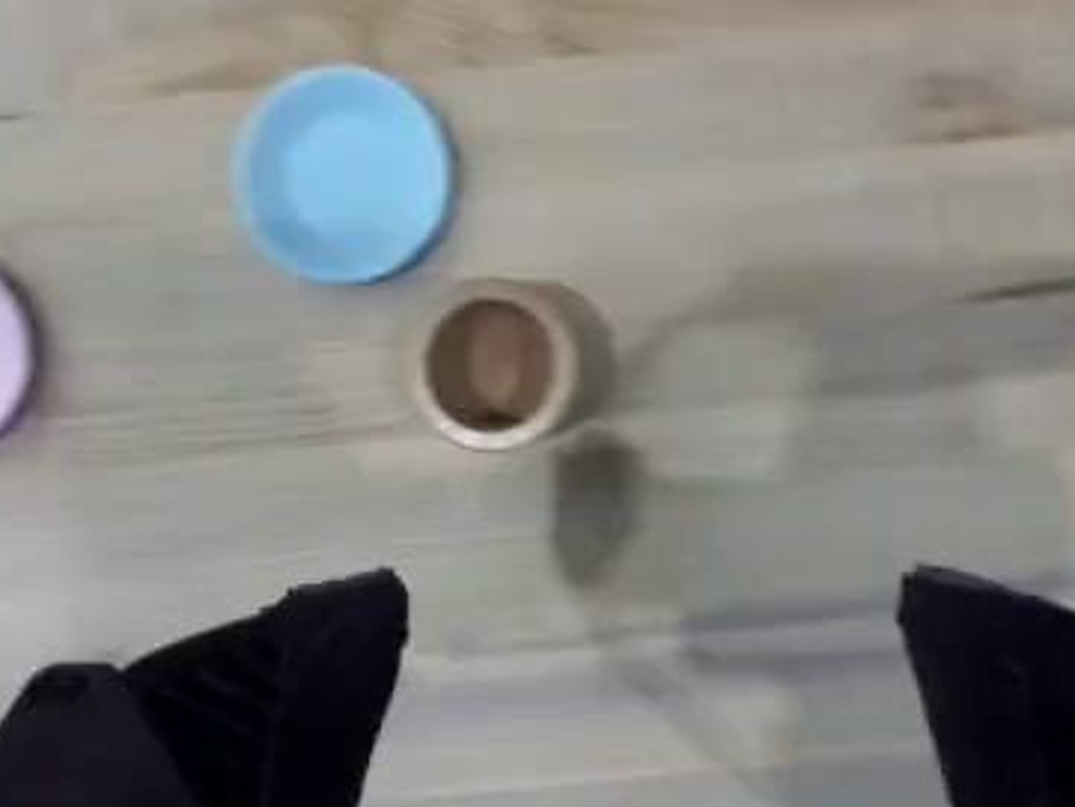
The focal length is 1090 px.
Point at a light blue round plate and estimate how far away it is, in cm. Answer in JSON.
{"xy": [343, 153], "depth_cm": 40.9}
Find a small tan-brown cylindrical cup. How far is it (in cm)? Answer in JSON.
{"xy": [507, 373], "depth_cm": 39.4}
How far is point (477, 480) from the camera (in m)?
0.426
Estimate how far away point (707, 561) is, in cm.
42.8
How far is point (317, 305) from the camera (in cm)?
42.0
